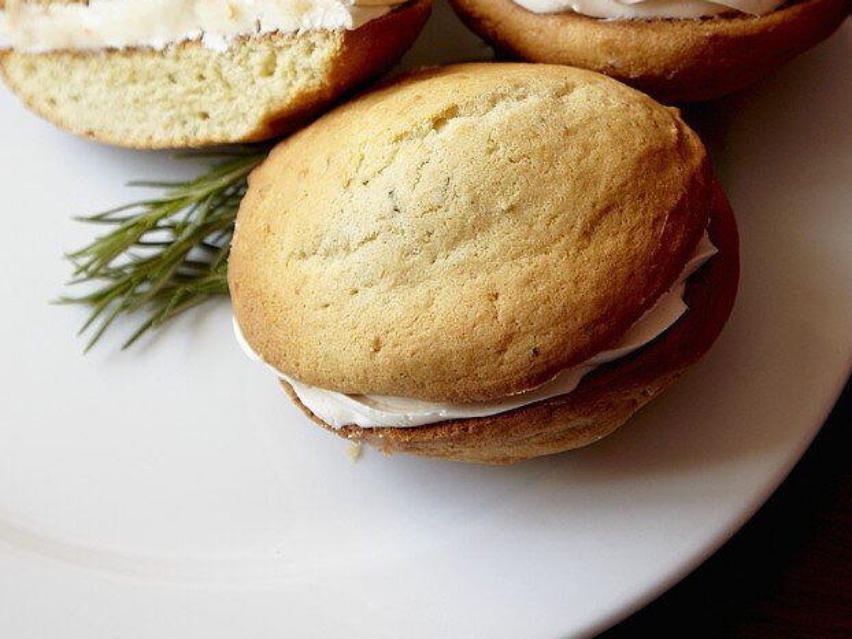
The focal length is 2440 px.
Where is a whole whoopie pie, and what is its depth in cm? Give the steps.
Location: (482, 262)
Edge pixels: (234, 290), (736, 236)
Size in pixels = sqrt((736 - 234)**2 + (290 - 236)**2) = 505 px
Actual size ~ 9.6 cm
Depth = focal length * actual size / size in pixels = 2440 * 9.6 / 505 = 46.4 cm
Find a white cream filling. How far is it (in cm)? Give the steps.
Location: (551, 390)
Edge pixels: (315, 417), (686, 307)
Size in pixels = sqrt((686 - 315)**2 + (417 - 307)**2) = 387 px
Actual size ~ 7.4 cm
Depth = focal length * actual size / size in pixels = 2440 * 7.4 / 387 = 46.7 cm
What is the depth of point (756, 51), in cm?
50.6
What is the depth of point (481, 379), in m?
0.45
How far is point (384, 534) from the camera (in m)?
0.48
